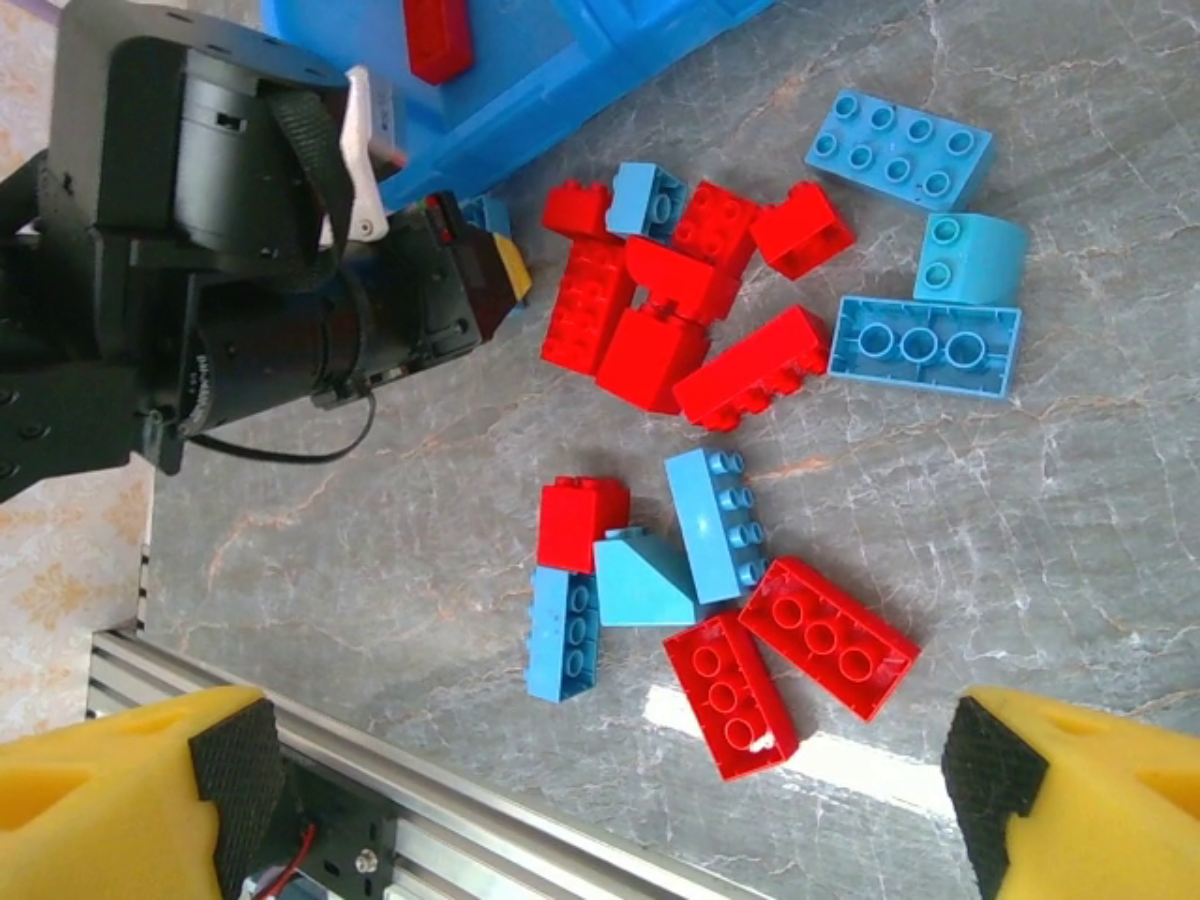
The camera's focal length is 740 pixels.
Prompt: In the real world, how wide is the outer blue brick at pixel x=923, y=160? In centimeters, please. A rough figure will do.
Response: about 3 centimeters

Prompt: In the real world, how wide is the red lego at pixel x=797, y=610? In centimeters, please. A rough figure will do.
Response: about 4 centimeters

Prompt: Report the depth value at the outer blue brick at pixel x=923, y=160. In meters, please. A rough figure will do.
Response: about 0.28 meters

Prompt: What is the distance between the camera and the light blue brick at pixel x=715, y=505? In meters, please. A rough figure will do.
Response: about 0.31 meters

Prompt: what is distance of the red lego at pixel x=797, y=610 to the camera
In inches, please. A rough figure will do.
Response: about 12 inches

